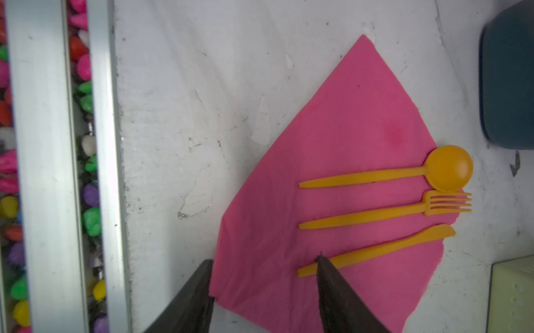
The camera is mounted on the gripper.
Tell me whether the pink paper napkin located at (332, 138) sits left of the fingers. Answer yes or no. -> No
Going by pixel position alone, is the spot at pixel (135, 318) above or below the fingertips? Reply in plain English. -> In the image, the spot at pixel (135, 318) is below the fingertips.
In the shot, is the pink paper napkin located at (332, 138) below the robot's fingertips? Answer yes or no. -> No.
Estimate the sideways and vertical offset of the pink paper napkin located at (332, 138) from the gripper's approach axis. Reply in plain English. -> To center the pink paper napkin located at (332, 138) on the tool axis, the gripper moves 0.053 m right and 0.039 m up.
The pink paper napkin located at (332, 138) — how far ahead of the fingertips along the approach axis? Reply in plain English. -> Along the gripper's pointing direction, the pink paper napkin located at (332, 138) lies ahead of the fingertips by 0.070 m.
